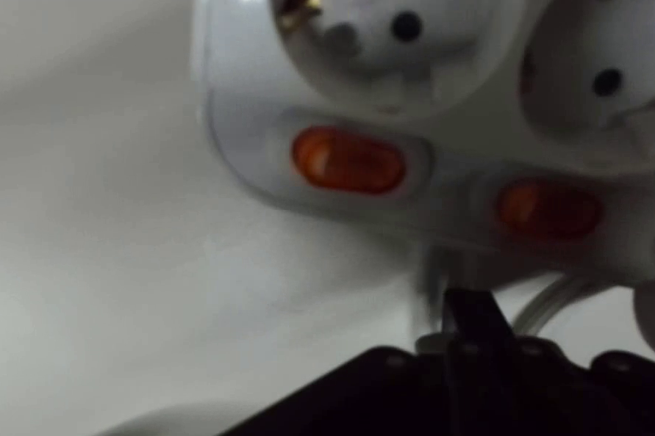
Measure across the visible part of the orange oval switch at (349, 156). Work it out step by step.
Actual size: about 1.3 cm
Opposite edges: (341, 190), (355, 132)
Size in the image = sqrt((355 - 341)^2 + (190 - 132)^2) = 60 px
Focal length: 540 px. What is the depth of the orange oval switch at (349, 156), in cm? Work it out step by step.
Depth = focal length * actual size / size in the image = 540 * 1.3 / 60 = 11.7 cm
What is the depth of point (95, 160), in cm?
15.9
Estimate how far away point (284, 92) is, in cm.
10.5
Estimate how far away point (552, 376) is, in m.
0.114
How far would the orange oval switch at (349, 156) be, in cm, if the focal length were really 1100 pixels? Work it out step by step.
Depth = focal length * actual size / size in the image = 1100 * 1.3 / 60 = 23.8 cm
